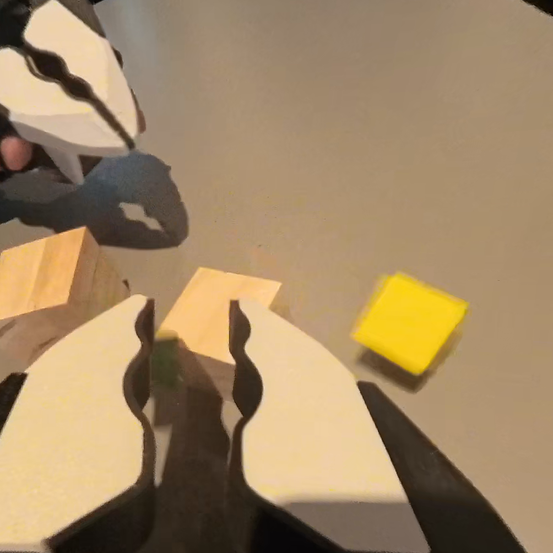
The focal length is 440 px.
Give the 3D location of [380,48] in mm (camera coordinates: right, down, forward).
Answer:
(67, -159, 362)

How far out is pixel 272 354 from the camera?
98 millimetres

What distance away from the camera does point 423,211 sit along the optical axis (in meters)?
0.240

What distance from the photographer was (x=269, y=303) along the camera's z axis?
17.1cm

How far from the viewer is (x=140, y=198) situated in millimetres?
308

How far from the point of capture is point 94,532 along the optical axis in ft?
0.193

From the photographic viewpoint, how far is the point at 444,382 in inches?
6.94

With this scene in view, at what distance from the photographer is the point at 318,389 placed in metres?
0.090

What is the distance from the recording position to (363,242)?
234 millimetres

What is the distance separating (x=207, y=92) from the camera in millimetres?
391

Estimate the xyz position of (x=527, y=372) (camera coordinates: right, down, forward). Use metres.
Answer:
(0.085, 0.036, 0.174)
